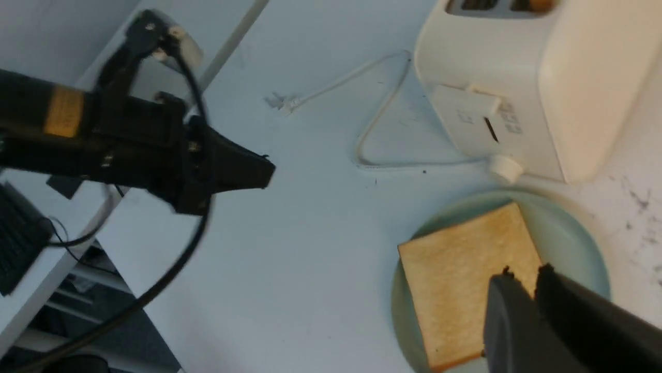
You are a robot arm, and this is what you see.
the spot at (254, 86) depth estimate (centimeters) ... 85.9
sensor-to-spot at (355, 56) distance (centimeters) ... 72.8
greater camera distance (the spot at (59, 192), the spot at (591, 255)) ... spot at (59, 192)
depth at the spot at (225, 182) (centimeters) ... 36.1
distance camera to the spot at (505, 172) (centimeters) ... 41.7
depth of the spot at (590, 184) (centimeters) ... 42.9
